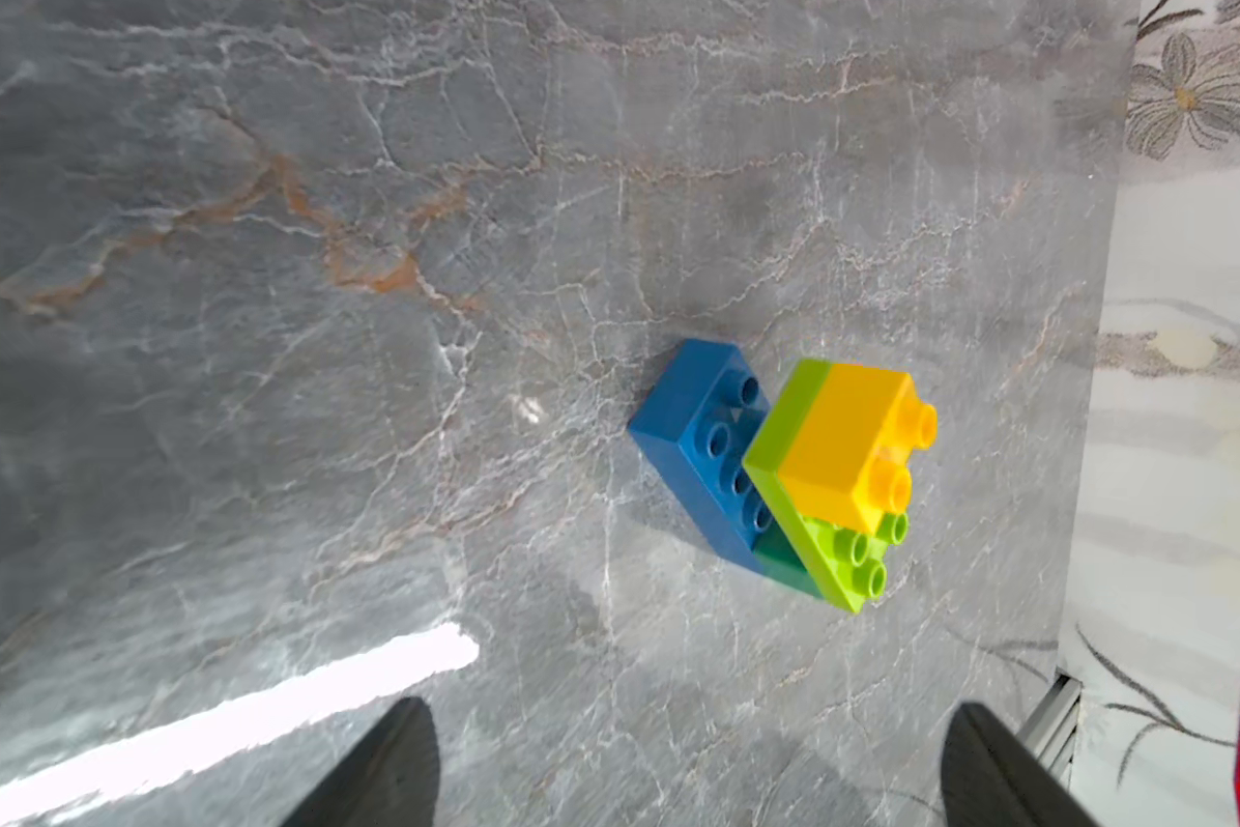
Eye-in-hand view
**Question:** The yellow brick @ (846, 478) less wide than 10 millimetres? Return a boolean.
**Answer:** false

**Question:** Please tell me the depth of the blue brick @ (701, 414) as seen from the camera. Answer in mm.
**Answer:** roughly 182 millimetres

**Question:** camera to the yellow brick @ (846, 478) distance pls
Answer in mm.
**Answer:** roughly 147 millimetres

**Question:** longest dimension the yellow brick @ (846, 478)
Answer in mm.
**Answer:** roughly 35 millimetres

